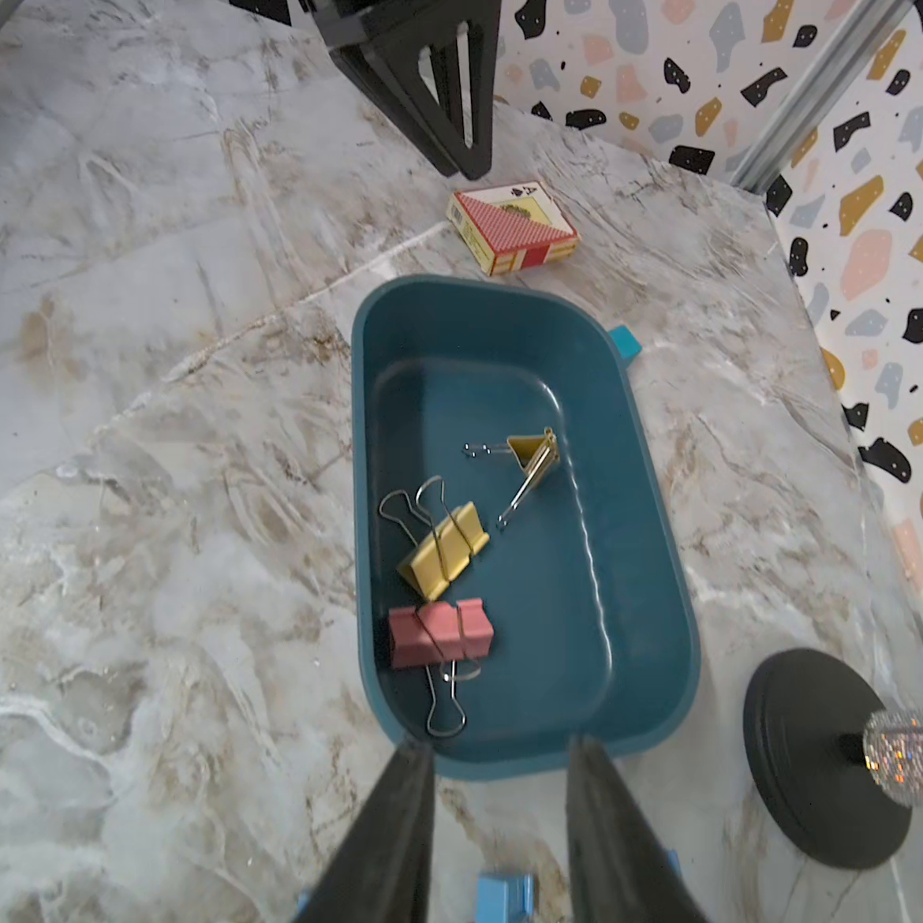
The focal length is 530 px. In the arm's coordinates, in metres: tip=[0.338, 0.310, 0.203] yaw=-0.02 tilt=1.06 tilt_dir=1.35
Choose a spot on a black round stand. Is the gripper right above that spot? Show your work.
Black round stand: pixel (809, 704)
Spot straight below the gripper: (365, 797)
Error right in the image ≈ 0.257 m
Error up in the image ≈ 0.051 m
Image right, in the arm's axes = (cos(yaw), sin(yaw)) = (cos(-0.02), sin(-0.02)) = (1.000, -0.020)
Image up, in the arm's axes = (-sin(yaw), cos(yaw)) = (0.020, 1.000)
Move = error right * image right + error up * image up = 0.257 * (1.000, -0.020) + 0.051 * (0.020, 1.000) = (0.258, 0.046) m
Goal = tip + move = (0.338, 0.310) + (0.258, 0.046) = (0.596, 0.356) m
Length of the move = sqrt(0.258^2 + 0.046^2) = 0.262 m
Lined up (within 0.02 m)? 0.262 >= 0.02, so no
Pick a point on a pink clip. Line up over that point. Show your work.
Pink clip: pixel (436, 635)
Spot straight below the gripper: (365, 797)
Error right in the image ≈ 0.022 m
Error up in the image ≈ 0.065 m
Image right, in the arm's axes = (cos(yaw), sin(yaw)) = (cos(-0.02), sin(-0.02)) = (1.000, -0.020)
Image up, in the arm's axes = (-sin(yaw), cos(yaw)) = (0.020, 1.000)
Move = error right * image right + error up * image up = 0.022 * (1.000, -0.020) + 0.065 * (0.020, 1.000) = (0.023, 0.065) m
Goal = tip + move = (0.338, 0.310) + (0.023, 0.065) = (0.361, 0.375) m
Length of the move = sqrt(0.023^2 + 0.065^2) = 0.069 m
Lined up already (within 0.02 m)? 0.069 >= 0.02, so no
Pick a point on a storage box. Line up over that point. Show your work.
Storage box: pixel (510, 221)
Spot straight below the gripper: (365, 797)
Error right in the image ≈ 0.055 m
Error up in the image ≈ 0.375 m
Image right, in the arm's axes = (cos(yaw), sin(yaw)) = (cos(-0.02), sin(-0.02)) = (1.000, -0.020)
Image up, in the arm's axes = (-sin(yaw), cos(yaw)) = (0.020, 1.000)
Move = error right * image right + error up * image up = 0.055 * (1.000, -0.020) + 0.375 * (0.020, 1.000) = (0.062, 0.374) m
Goal = tip + move = (0.338, 0.310) + (0.062, 0.374) = (0.400, 0.684) m
Length of the move = sqrt(0.062^2 + 0.374^2) = 0.379 m
Lined up already (within 0.02 m)? 0.379 >= 0.02, so no
